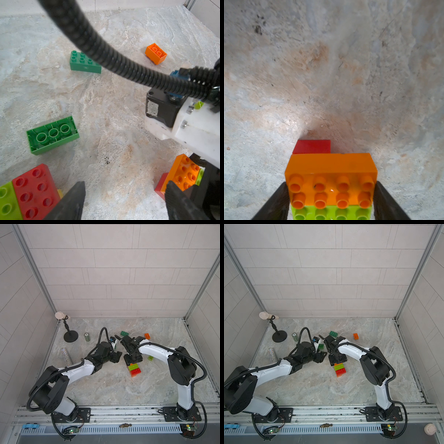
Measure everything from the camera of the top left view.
Input: How far away is the green brick @ (52, 135) from the hand's fingertips? Measure in centimetres.
Output: approximately 14.1 cm
